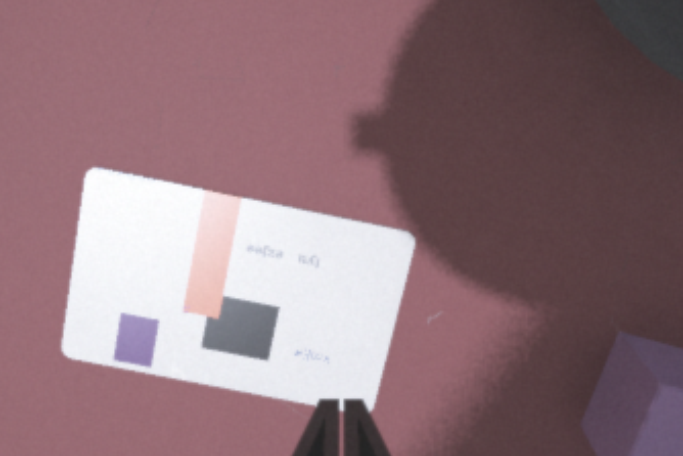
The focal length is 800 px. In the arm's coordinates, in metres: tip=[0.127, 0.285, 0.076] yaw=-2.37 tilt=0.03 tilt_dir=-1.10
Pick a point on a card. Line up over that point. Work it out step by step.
Card: at (232, 291)
Spot straight below the gripper: (338, 256)
Error right in the picture ~ -0.028 m
Error up in the picture ~ -0.010 m
Picture right, in the arm's axes = (cos(yaw), sin(yaw)) = (cos(-2.37), sin(-2.37)) = (-0.717, -0.697)
Picture up, in the arm's axes = (-sin(yaw), cos(yaw)) = (0.697, -0.717)
Move = error right * picture right + error up * picture up = -0.028 * (-0.717, -0.697) + (-0.010) * (0.697, -0.717) = (0.013, 0.027) m
Goal = tip + move = (0.127, 0.285) + (0.013, 0.027) = (0.140, 0.312) m
Distance to move = sqrt(0.013**2 + 0.027**2) = 0.030 m
Lined up before moving (within 0.02 m)? 0.030 >= 0.02, so no
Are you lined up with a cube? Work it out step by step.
Cube: at (673, 424)
Spot straight below the gripper: (338, 256)
Error right in the picture ~ 0.079 m
Error up in the picture ~ -0.032 m
Picture right, in the arm's axes = (cos(yaw), sin(yaw)) = (cos(-2.37), sin(-2.37)) = (-0.717, -0.697)
Picture up, in the arm's axes = (-sin(yaw), cos(yaw)) = (0.697, -0.717)
Move = error right * picture right + error up * picture up = 0.079 * (-0.717, -0.697) + (-0.032) * (0.697, -0.717) = (-0.079, -0.032) m
Goal = tip + move = (0.127, 0.285) + (-0.079, -0.032) = (0.048, 0.253) m
Distance to move = sqrt((-0.079)**2 + (-0.032)**2) = 0.085 m
Lined up (within 0.02 m)? 0.085 >= 0.02, so no
